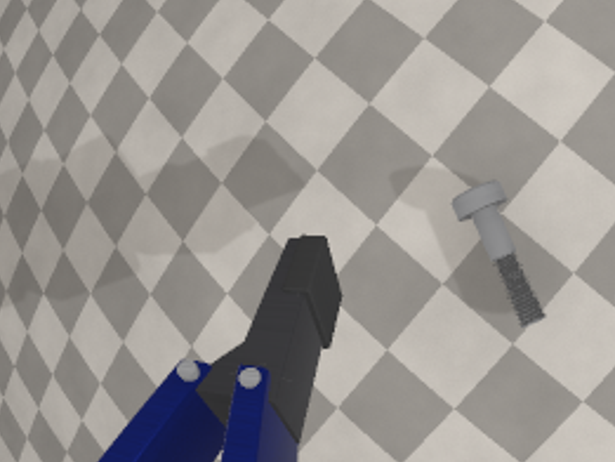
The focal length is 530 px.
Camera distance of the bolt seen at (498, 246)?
20.2 cm
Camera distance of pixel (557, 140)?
20.7 cm
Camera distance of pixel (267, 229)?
27.2 cm
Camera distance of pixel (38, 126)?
37.4 cm
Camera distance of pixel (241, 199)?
28.0 cm
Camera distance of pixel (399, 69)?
24.2 cm
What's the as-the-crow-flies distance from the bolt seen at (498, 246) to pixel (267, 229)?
12.0 cm
